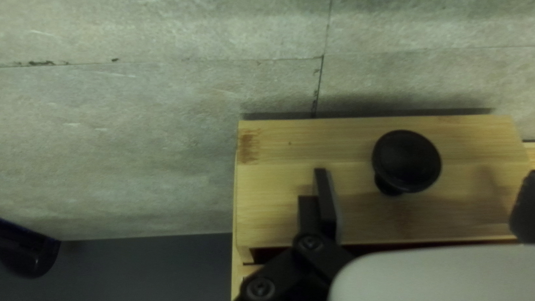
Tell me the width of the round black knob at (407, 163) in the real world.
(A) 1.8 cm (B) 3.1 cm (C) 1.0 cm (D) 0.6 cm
B
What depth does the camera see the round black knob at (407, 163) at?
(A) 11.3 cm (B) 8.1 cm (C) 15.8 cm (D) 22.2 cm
C
